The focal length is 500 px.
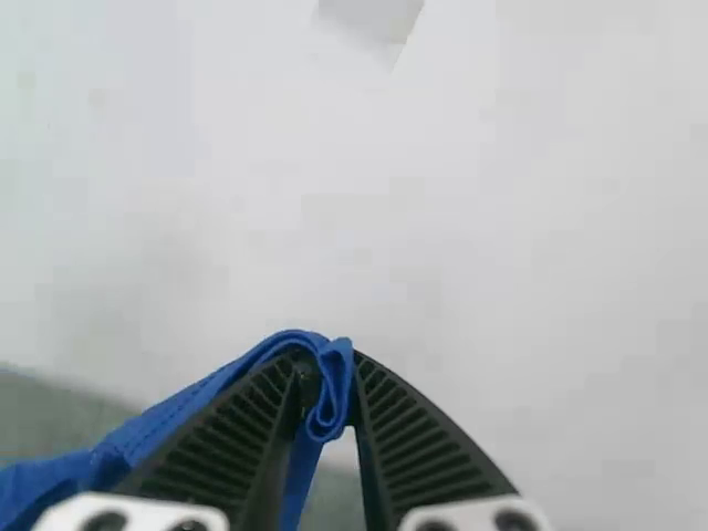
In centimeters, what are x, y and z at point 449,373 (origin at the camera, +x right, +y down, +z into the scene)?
(7.1, 9.0, 41.6)

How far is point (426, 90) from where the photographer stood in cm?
31.7

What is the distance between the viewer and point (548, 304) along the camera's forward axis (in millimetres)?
375

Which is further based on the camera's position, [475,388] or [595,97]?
[475,388]

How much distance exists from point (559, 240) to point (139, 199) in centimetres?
29.8

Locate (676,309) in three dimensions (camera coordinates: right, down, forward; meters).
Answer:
(0.229, 0.032, 0.368)

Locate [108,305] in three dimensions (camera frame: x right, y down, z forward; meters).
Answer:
(-0.204, 0.032, 0.401)

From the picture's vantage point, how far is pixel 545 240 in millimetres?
353

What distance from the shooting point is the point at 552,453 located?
1.481 feet

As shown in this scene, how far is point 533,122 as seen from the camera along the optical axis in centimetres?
32.1

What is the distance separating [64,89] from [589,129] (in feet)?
1.099

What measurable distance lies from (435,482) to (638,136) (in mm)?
305

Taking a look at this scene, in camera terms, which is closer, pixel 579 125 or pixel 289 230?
pixel 579 125

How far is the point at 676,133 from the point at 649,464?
30.2cm

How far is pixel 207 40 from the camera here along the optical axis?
0.306 m

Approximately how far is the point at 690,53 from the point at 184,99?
309 mm

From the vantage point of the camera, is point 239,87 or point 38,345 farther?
point 38,345

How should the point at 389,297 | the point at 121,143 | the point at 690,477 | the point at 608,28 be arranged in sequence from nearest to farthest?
the point at 608,28, the point at 121,143, the point at 389,297, the point at 690,477

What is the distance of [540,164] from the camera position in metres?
0.331

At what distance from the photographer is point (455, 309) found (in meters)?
0.386

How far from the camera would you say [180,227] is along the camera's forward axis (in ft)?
1.202

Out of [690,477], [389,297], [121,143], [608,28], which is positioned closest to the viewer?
[608,28]

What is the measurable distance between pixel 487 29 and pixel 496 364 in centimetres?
24.9
